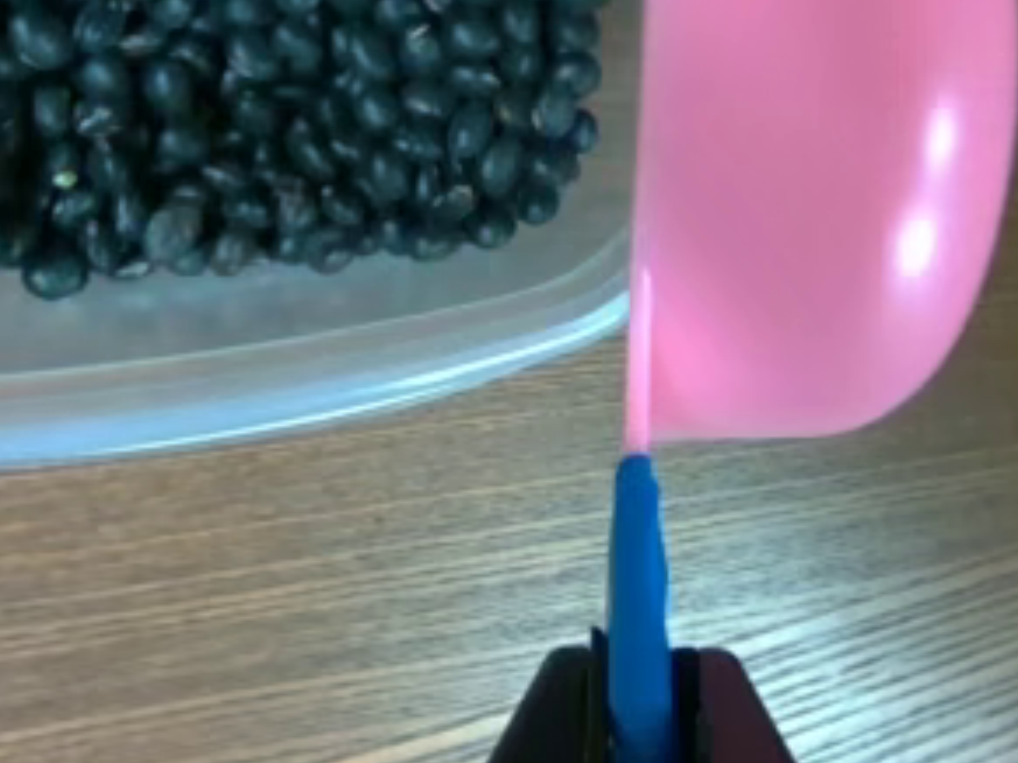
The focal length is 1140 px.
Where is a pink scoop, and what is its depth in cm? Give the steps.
Pixel: (834, 15)
Endpoints: (644, 95), (1014, 116)
Size in the image = √((1014 - 644)² + (116 - 95)²) = 371 px
Actual size ≈ 3.2 cm
Distance from the camera = focal length · actual size / size in the image = 1140 · 3.2 / 371 = 9.8 cm
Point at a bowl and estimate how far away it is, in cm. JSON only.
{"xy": [173, 362], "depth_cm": 15.4}
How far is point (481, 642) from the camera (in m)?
0.259
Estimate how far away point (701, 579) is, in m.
0.286
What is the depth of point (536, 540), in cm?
26.2
